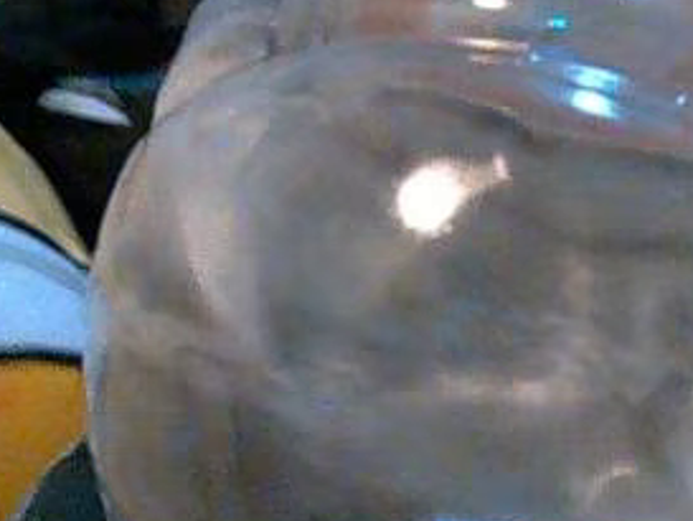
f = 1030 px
please estimate depth for point (39,397)
(1) 8.8cm
(2) 28.1cm
(3) 15.7cm
2
please estimate depth for point (115,484)
(1) 5.1cm
(2) 7.2cm
(3) 10.3cm
(4) 3.6cm
2
please estimate depth for point (26,166)
(1) 61.2cm
(2) 17.3cm
(3) 32.6cm
(4) 9.2cm
3
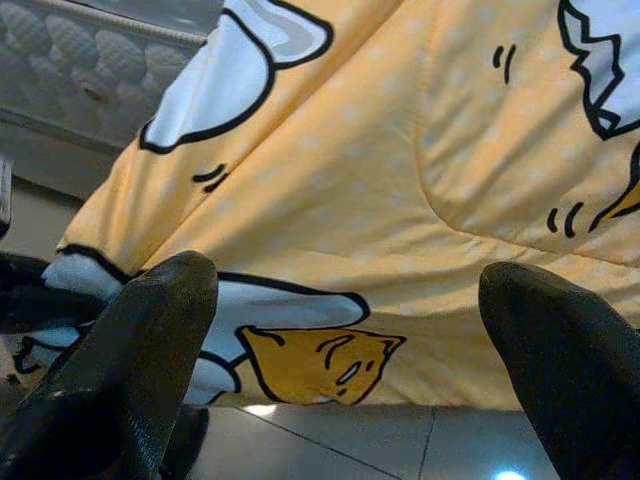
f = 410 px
please estimate depth for point (104,95)
(1) 105.5cm
(2) 53.7cm
2
please estimate depth for point (136,89)
(1) 32.8cm
(2) 49.8cm
(3) 21.6cm
(4) 75.7cm
2
please estimate depth for point (348,366)
(1) 32.6cm
(2) 56.0cm
1
